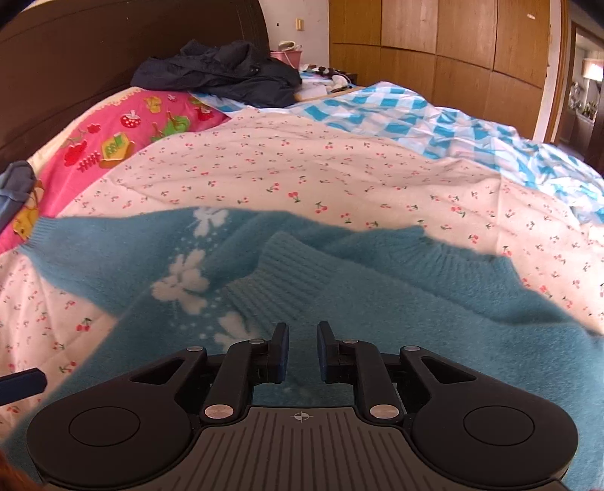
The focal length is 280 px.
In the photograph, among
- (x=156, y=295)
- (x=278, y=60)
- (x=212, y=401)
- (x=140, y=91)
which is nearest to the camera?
(x=212, y=401)

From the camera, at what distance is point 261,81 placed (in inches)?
25.52

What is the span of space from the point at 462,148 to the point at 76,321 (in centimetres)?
68.1

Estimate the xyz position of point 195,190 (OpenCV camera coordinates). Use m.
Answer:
(-0.140, -0.094, 0.344)

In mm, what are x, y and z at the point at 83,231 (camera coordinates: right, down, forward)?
(-297, -41, 296)

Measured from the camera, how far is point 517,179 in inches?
15.07

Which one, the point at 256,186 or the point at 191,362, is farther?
the point at 256,186

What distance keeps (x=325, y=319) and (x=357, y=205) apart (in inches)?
6.39

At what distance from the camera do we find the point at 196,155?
0.432m

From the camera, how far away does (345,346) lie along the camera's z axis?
0.316 ft

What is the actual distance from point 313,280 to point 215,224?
0.406ft

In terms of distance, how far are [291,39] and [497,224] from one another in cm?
179.1

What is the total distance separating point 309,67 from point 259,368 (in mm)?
1773

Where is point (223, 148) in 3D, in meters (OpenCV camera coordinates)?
(-0.137, -0.198, 0.451)

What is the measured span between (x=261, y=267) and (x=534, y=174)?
616 mm

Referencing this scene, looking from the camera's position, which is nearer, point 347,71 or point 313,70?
point 313,70

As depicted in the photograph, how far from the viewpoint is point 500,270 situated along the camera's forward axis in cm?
22.4

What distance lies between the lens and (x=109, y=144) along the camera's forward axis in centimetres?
40.6

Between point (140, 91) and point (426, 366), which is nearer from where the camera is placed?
point (426, 366)

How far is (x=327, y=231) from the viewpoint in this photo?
263mm

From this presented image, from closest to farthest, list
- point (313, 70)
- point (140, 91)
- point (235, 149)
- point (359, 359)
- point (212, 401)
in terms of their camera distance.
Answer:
point (212, 401)
point (359, 359)
point (235, 149)
point (140, 91)
point (313, 70)

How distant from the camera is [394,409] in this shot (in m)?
0.057

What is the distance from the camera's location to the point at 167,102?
521mm
